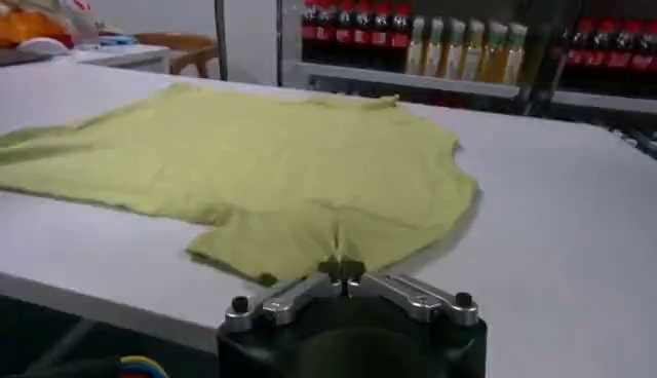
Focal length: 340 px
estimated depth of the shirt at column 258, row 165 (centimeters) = 39.0
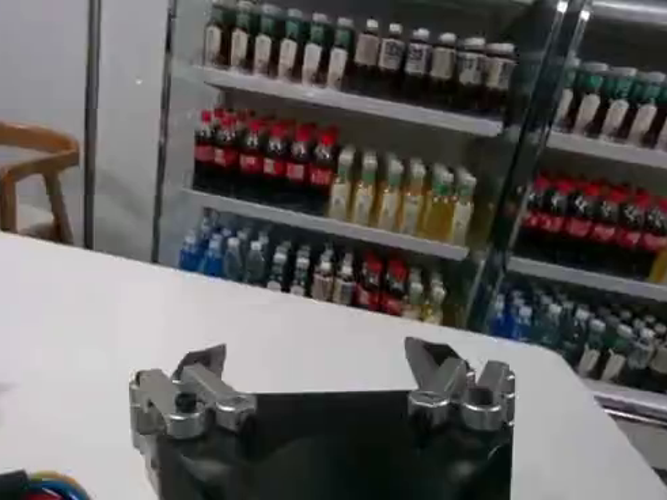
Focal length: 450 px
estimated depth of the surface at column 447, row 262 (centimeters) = 149.7
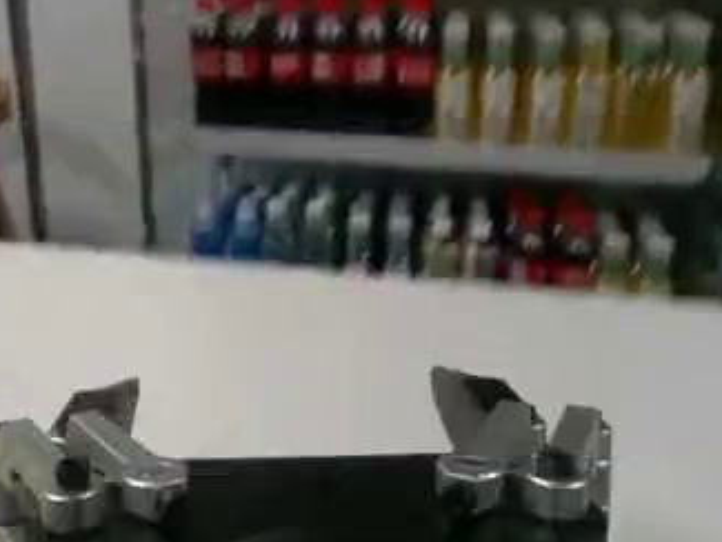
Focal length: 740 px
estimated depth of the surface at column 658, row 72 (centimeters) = 120.0
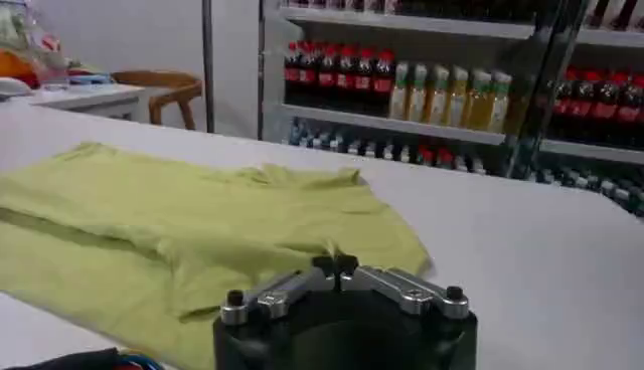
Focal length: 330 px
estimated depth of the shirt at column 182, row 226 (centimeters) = 33.0
